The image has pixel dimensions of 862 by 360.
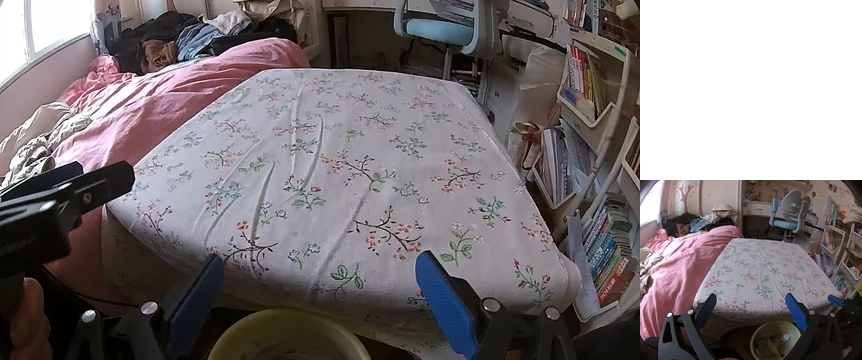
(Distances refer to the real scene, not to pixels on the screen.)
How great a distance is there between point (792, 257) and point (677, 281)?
49.9 centimetres

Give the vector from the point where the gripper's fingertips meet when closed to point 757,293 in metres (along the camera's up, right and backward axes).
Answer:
(-0.026, 0.019, -0.088)

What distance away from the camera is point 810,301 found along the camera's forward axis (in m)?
0.19

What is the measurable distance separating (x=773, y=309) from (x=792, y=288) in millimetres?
97

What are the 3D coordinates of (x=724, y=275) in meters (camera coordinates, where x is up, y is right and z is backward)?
(-0.018, -0.083, -0.268)

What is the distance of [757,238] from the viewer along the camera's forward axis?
4.649 ft

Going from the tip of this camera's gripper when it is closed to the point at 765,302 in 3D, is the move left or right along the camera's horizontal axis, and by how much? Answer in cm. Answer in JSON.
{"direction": "right", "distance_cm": 3.7}

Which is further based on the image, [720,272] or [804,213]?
[804,213]

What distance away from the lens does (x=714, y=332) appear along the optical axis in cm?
24.4

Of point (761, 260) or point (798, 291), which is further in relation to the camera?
point (761, 260)

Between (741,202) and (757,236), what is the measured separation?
660mm

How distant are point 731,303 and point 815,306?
0.770ft

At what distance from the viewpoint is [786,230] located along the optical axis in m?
0.94

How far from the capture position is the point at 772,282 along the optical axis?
25.4 centimetres

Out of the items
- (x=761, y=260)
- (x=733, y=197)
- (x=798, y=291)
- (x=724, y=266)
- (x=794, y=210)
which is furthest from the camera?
(x=733, y=197)

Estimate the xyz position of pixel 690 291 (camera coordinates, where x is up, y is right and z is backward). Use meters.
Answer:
(-0.063, -0.176, -0.200)

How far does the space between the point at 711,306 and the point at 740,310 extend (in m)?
0.11

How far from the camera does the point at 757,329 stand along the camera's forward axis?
0.910ft

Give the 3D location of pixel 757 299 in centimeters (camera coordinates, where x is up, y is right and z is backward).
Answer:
(-7.3, 1.7, -20.1)

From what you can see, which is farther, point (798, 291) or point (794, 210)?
point (794, 210)

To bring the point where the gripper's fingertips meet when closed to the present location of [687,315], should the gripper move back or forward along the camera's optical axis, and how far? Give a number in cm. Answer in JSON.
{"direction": "back", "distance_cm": 7.4}

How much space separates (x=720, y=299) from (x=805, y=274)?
0.31 metres

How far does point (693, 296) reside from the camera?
0.20 metres

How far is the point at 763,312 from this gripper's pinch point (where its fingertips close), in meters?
0.09

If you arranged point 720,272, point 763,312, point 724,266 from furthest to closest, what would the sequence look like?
point 724,266 > point 720,272 > point 763,312

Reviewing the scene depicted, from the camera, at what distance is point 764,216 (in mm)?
1016

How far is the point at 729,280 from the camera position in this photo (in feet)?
0.83
